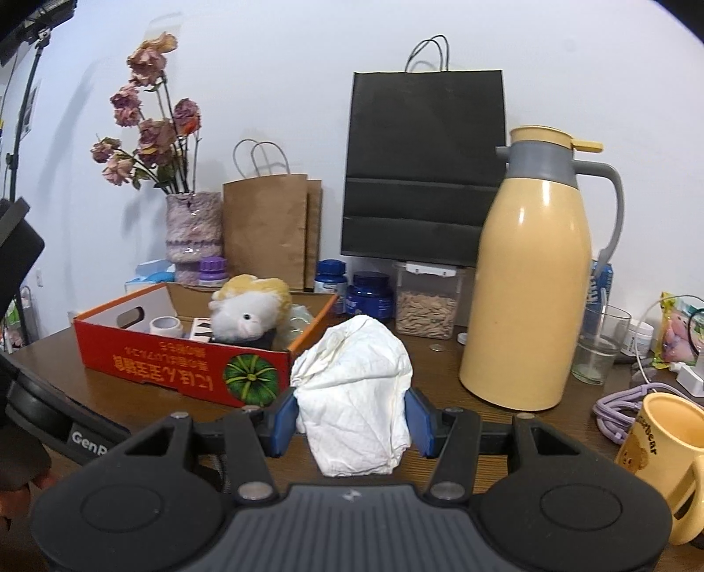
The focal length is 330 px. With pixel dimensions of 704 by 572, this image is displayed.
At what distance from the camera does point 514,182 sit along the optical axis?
299 mm

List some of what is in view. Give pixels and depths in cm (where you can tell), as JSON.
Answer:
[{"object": "tall yellow thermos", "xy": [532, 280], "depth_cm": 28.8}, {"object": "flower vase", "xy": [193, 234], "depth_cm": 59.3}, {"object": "yellow mug", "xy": [659, 457]}, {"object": "glass", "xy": [600, 347]}, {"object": "crumpled white cloth", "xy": [357, 396], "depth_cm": 13.1}]

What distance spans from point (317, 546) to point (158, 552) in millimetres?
26

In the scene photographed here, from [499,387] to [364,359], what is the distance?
0.799 feet

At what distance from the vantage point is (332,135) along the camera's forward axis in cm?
57.7

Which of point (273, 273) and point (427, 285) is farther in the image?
point (273, 273)

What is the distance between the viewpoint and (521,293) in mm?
297

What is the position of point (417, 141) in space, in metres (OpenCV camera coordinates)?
(0.100, -0.271, 0.446)

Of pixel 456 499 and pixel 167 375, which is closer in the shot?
pixel 456 499

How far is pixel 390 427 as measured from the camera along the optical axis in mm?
132

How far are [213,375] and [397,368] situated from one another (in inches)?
8.77

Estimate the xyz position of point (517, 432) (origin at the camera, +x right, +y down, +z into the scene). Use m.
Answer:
(0.046, 0.032, 0.079)

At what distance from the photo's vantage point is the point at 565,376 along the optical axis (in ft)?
1.04

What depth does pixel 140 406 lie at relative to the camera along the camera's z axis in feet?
0.94

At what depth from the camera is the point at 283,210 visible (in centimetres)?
57.3

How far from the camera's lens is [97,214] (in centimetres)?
81.7

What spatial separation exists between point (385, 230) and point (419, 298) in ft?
0.40

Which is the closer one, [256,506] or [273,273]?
[256,506]
